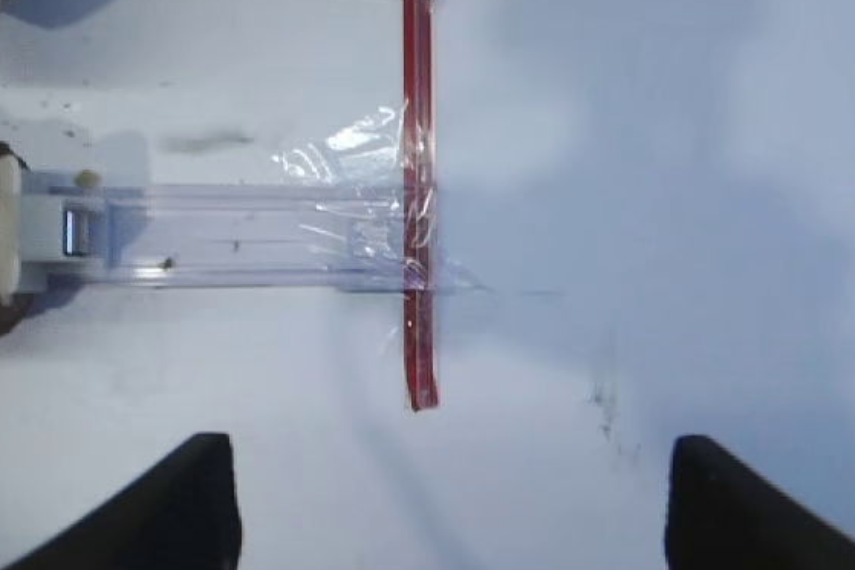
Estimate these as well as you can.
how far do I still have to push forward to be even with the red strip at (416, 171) 17.4 cm
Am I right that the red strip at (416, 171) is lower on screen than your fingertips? no
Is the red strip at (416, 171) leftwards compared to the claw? yes
